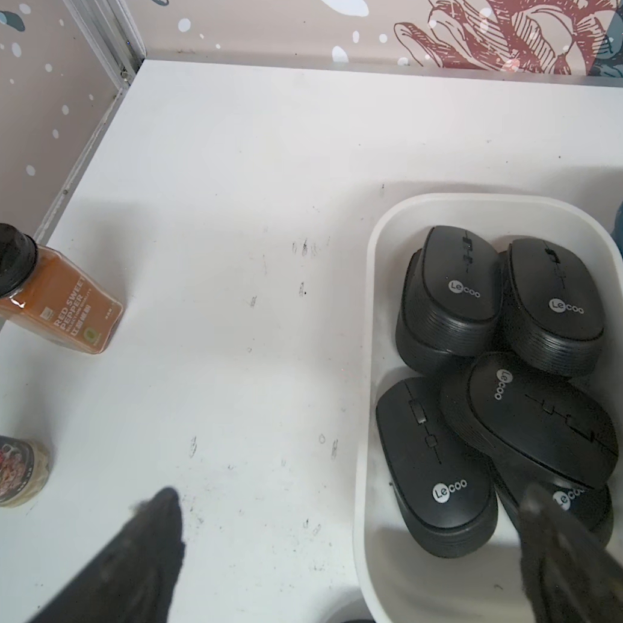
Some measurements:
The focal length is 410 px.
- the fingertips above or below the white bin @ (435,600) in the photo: Above.
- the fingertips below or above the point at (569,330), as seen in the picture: Below.
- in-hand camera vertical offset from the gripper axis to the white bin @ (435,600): 17.5cm down.
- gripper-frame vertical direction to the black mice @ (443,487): Down.
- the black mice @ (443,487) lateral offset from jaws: 5.6cm right.
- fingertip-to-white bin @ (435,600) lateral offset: 5.2cm right.
